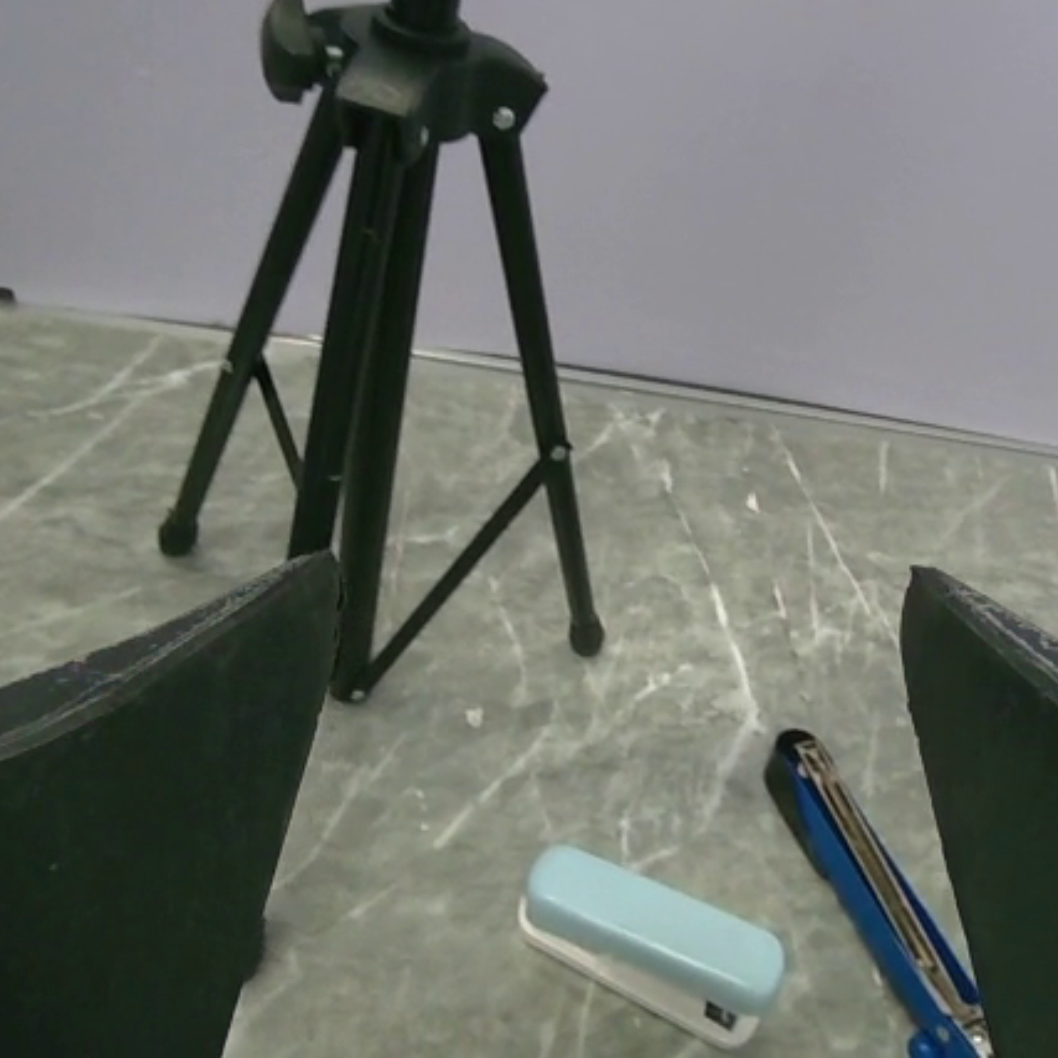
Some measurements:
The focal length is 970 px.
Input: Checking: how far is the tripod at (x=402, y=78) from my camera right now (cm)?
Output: 24.9
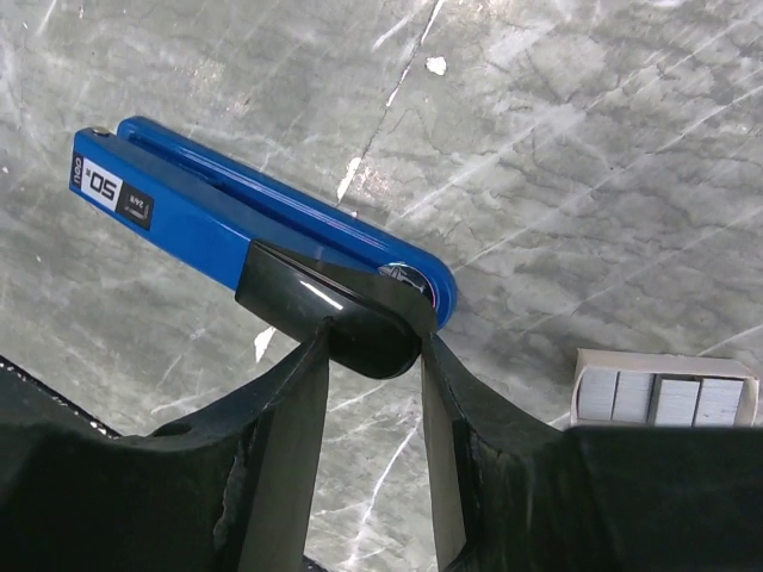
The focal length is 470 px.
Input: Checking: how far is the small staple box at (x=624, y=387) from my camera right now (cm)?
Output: 17.1
